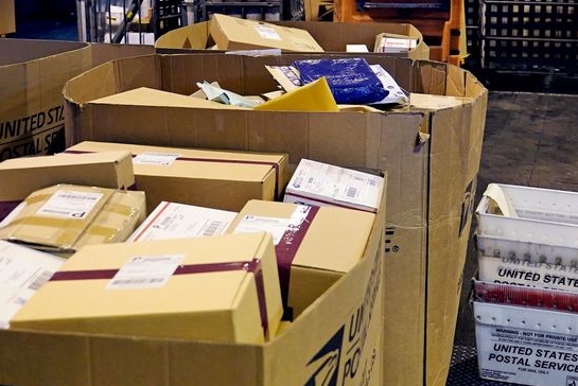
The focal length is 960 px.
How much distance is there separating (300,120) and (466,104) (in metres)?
0.41

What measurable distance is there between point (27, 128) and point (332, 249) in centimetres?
146

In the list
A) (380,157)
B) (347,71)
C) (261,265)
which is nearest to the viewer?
(261,265)

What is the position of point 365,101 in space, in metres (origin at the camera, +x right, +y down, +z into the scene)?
(0.20, -0.23, 2.44)

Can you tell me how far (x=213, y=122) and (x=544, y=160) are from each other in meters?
3.90

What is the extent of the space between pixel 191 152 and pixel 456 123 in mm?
598

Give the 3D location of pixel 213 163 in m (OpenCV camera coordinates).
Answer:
(-0.15, -0.06, 1.94)

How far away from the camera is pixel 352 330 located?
1357mm

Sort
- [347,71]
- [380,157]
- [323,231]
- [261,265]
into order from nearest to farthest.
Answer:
[261,265] → [323,231] → [380,157] → [347,71]

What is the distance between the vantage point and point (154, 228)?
1.63 metres

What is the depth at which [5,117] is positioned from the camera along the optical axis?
2.59 m

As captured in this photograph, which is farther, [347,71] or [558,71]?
[558,71]

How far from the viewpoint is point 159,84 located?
9.49 feet

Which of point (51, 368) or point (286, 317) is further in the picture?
point (286, 317)

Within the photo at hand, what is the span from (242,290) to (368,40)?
285cm

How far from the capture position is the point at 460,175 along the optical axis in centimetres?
225

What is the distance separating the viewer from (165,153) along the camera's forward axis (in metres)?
2.06

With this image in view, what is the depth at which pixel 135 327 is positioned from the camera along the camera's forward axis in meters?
1.13

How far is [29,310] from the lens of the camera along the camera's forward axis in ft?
3.84

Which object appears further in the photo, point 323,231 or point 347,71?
point 347,71

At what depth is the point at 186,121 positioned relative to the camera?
7.05 ft

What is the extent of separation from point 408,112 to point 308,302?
75 centimetres

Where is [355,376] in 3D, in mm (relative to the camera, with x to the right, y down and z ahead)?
(101, 277, 1425)
